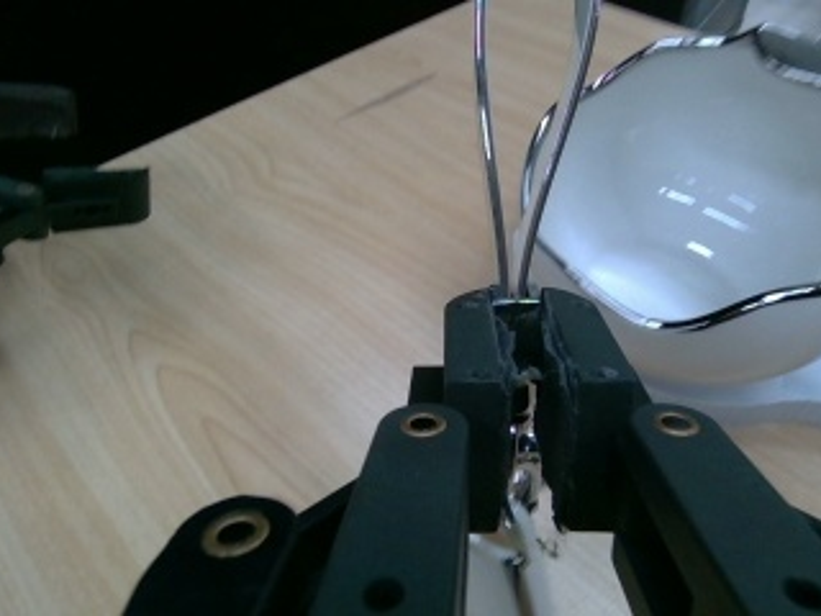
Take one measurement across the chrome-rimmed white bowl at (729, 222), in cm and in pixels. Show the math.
True size: about 12.3 cm
Edge pixels: (675, 380), (794, 36)
Size in the image = sqrt((794 - 675)^2 + (380 - 36)^2) = 364 px
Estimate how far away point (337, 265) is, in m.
0.288
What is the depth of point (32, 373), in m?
0.245
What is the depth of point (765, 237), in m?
0.225
